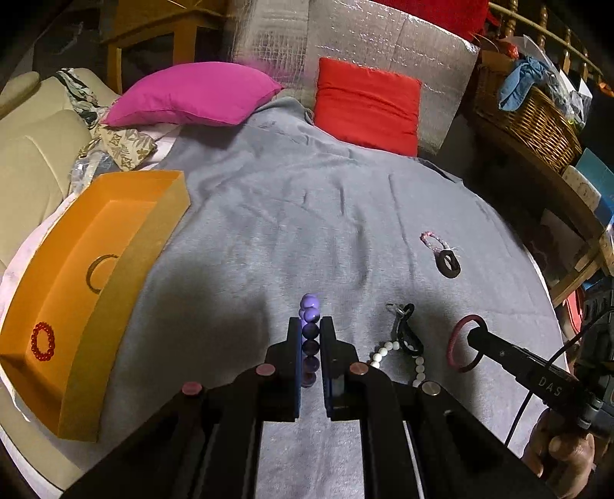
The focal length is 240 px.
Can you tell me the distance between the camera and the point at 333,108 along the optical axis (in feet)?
2.21

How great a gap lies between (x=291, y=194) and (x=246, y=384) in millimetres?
354

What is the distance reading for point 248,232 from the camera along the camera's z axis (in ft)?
1.03

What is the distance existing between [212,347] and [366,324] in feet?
0.54

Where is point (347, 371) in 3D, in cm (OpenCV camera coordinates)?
(1.5, 3.9, 7.9)

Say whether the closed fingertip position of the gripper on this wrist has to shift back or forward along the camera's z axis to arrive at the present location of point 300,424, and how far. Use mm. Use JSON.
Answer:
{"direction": "forward", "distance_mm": 45}

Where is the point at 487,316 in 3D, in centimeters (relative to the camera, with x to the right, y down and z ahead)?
(28.0, 8.1, 27.9)

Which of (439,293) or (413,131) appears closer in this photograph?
(439,293)

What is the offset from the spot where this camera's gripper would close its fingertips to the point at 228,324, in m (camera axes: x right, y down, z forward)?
(-0.080, 0.027, 0.096)

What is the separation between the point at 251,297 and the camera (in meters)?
0.25

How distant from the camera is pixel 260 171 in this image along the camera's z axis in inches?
16.82

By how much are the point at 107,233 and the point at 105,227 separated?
0.77 inches

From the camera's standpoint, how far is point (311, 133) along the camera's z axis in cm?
55.0

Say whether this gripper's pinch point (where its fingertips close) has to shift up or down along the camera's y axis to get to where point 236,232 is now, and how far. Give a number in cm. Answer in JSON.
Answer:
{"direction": "up", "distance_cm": 7.7}

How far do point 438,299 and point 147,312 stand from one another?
0.36 m

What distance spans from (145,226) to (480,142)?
49.30 inches

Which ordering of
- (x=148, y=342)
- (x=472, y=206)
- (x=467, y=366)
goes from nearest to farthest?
(x=467, y=366) < (x=148, y=342) < (x=472, y=206)

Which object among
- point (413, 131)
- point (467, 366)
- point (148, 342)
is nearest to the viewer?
point (467, 366)

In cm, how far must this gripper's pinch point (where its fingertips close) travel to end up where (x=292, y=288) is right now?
14.2

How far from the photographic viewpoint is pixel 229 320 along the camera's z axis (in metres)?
0.23

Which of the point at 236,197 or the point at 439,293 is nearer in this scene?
the point at 439,293

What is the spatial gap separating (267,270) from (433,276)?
235mm

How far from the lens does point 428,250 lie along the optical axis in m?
0.35

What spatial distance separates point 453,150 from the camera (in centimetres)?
84.8

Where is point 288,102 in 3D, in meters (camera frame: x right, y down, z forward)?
(-0.049, -0.452, 0.546)

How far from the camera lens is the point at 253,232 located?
317 millimetres

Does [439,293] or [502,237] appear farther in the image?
[502,237]
